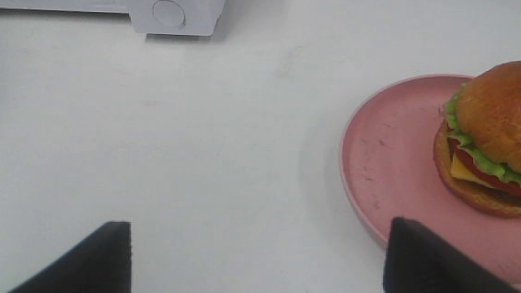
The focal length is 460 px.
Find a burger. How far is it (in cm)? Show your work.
Pixel: (494, 134)
Edges: (493, 68), (493, 214)
Span in pixels = 214 − 68 = 146 px
Actual span ≈ 11.4 cm
Depth = focal length × actual span ÷ span in pixels = 460 × 11.4 ÷ 146 = 35.9 cm
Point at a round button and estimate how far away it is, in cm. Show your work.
Pixel: (167, 12)
Edges: (153, 13), (184, 13)
Span in pixels = 184 − 153 = 31 px
Actual span ≈ 3.3 cm
Depth = focal length × actual span ÷ span in pixels = 460 × 3.3 ÷ 31 = 49.0 cm
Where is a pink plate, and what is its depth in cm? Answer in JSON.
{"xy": [390, 178], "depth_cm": 40.5}
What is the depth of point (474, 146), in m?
0.353
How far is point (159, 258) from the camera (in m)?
0.371
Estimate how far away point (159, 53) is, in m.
0.523
